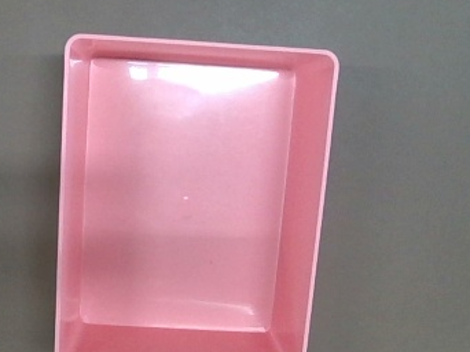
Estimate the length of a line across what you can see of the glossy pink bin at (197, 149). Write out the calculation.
Real size ≈ 24.5 cm
Edge pixels: (60, 204), (319, 221)
Size in pixels = sqrt((319 - 60)^2 + (221 - 204)^2) = 260 px
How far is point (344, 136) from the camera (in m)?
0.575
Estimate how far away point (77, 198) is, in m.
0.549
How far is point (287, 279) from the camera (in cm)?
56.3
